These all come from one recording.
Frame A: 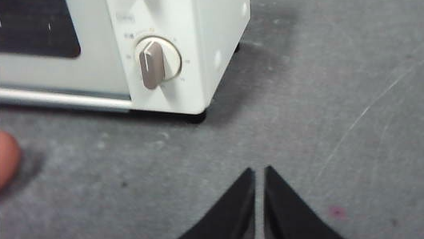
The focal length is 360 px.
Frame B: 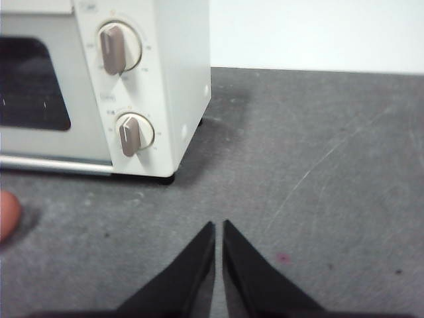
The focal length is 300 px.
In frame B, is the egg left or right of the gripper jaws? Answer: left
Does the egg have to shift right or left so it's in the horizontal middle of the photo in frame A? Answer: right
